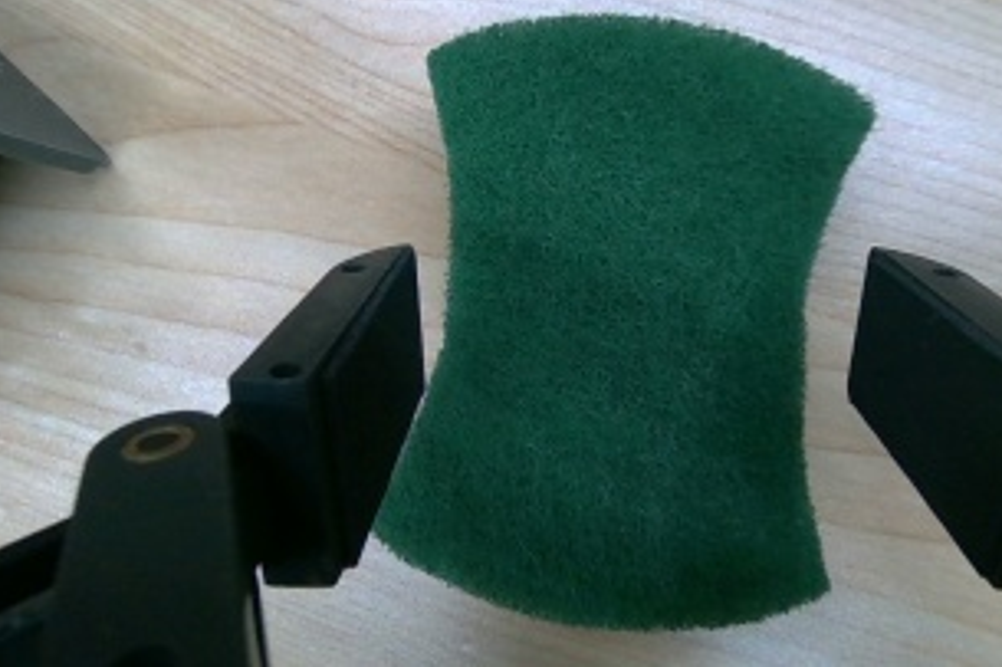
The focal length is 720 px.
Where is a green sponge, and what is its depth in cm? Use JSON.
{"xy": [599, 494], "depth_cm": 11.5}
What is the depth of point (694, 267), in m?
0.117
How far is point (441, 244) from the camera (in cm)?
14.7
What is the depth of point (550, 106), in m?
0.119
